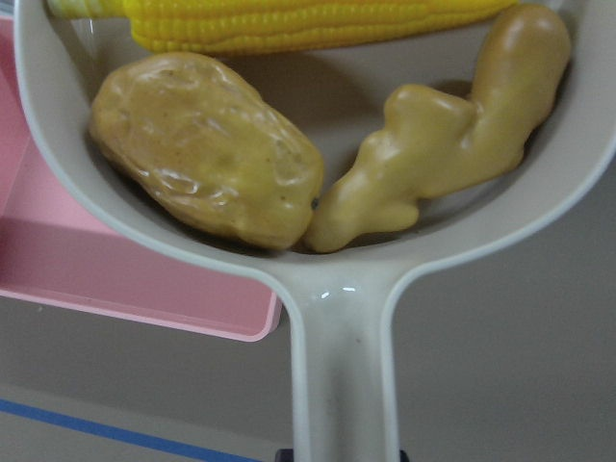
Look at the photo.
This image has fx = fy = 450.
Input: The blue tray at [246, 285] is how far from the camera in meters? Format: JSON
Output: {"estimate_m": null}
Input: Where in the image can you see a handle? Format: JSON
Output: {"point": [345, 385]}
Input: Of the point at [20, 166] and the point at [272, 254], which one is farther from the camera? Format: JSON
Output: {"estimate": "point at [20, 166]"}
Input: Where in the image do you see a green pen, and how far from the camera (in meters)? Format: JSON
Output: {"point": null, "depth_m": null}
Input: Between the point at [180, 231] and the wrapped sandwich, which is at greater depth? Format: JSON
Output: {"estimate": null}
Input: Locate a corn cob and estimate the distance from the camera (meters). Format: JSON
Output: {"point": [289, 25], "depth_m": 0.171}
